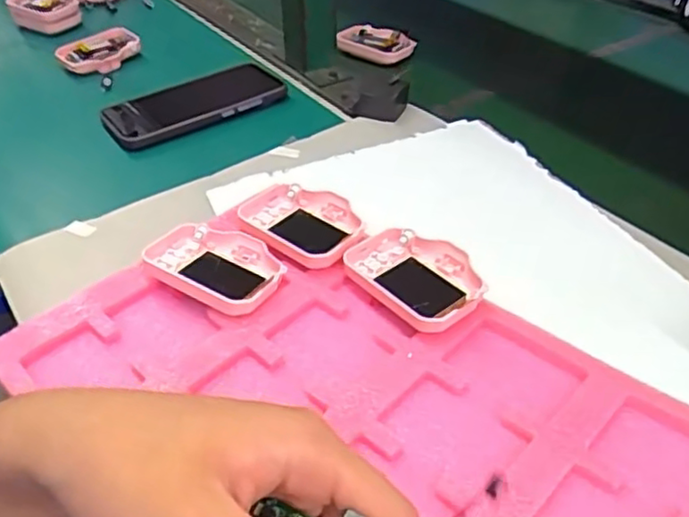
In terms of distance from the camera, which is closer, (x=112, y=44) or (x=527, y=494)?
(x=527, y=494)

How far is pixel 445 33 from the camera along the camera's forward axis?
0.851 meters

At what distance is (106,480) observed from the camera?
0.705ft

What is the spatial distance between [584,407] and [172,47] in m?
0.622

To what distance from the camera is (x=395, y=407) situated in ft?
1.133

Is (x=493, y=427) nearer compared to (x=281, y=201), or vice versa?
(x=493, y=427)

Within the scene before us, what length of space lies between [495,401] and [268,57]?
1.585 ft

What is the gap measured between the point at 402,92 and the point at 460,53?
26.8 centimetres

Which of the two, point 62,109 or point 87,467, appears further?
point 62,109

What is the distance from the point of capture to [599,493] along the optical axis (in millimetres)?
305

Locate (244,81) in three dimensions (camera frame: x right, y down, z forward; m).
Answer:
(-0.099, -0.174, 0.649)

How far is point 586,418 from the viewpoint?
0.332 metres

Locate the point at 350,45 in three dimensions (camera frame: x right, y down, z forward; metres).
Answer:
(0.006, -0.232, 0.722)

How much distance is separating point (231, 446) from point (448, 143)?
1.310ft

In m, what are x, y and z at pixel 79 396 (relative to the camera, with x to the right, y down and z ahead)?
(-0.099, 0.052, 0.247)

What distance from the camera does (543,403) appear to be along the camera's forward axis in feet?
1.124

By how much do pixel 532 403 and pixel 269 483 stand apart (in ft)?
0.554

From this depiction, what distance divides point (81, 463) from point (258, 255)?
0.742 ft

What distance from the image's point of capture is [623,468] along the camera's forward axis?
0.312m

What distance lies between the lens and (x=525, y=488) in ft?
0.995

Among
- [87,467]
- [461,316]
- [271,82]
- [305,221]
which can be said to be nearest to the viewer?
[87,467]

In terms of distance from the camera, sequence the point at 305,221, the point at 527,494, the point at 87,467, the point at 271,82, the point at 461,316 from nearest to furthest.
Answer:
the point at 87,467 < the point at 527,494 < the point at 461,316 < the point at 305,221 < the point at 271,82

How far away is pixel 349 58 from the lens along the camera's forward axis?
733 millimetres
